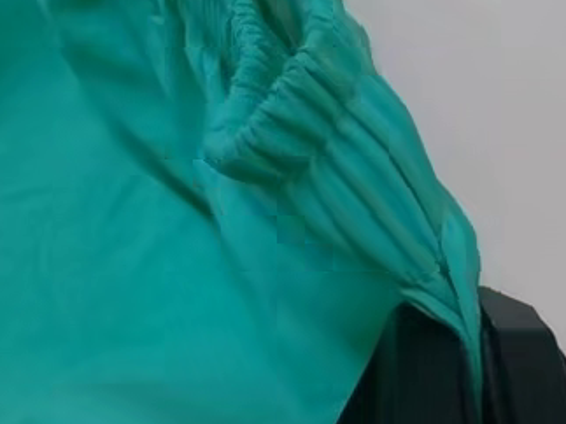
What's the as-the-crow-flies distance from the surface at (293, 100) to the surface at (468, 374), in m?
0.039

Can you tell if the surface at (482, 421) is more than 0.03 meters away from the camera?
yes

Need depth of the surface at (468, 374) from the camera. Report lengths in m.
0.069

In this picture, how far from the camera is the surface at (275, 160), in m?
0.089

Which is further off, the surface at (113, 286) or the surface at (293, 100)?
surface at (113, 286)

